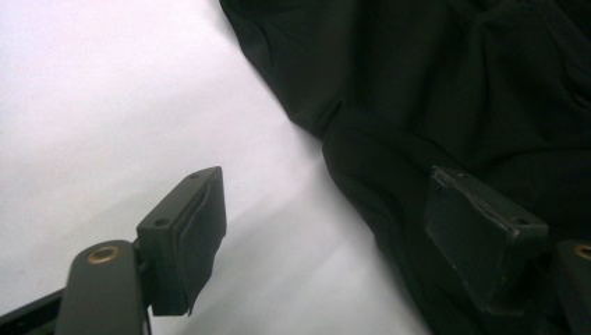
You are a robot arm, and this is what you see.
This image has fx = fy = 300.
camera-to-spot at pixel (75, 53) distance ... 6.1 inches.
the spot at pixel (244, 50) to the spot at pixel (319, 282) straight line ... 5.2 inches.
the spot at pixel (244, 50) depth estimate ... 6.9 inches.
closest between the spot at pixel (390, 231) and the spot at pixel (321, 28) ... The spot at pixel (390, 231).
